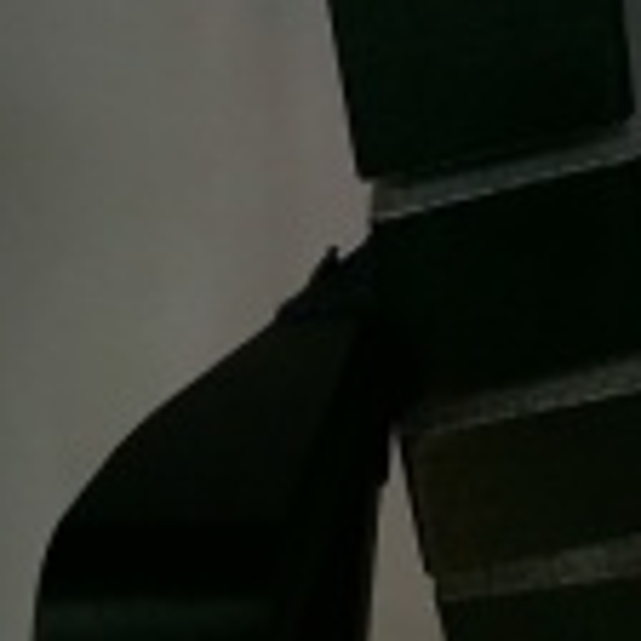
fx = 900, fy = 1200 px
<question>Tell me how far into the scene the spot at pixel (x=569, y=271) sits, measured from the camera. A rough figure will do.</question>
<answer>approx. 105 millimeters</answer>
<question>From where the camera sits, does the spot at pixel (x=8, y=237) lie nearer than the spot at pixel (x=472, y=334)?</question>
<answer>no</answer>
<question>Between the spot at pixel (x=472, y=334) and the spot at pixel (x=569, y=271), what's the distance? A rough figure will do.</question>
<answer>approx. 13 millimeters</answer>
<question>Ranking the spot at pixel (x=506, y=145) and the spot at pixel (x=88, y=25) by distance from the camera, which comes out farther?</question>
<answer>the spot at pixel (x=88, y=25)</answer>
<question>I want to know how far the spot at pixel (x=168, y=77) is from the spot at pixel (x=88, y=25). A rough figure will do.</question>
<answer>approx. 21 millimeters</answer>
<question>At what distance from the camera does the spot at pixel (x=88, y=311) appear? A rough figure will do.</question>
<answer>approx. 223 millimeters</answer>
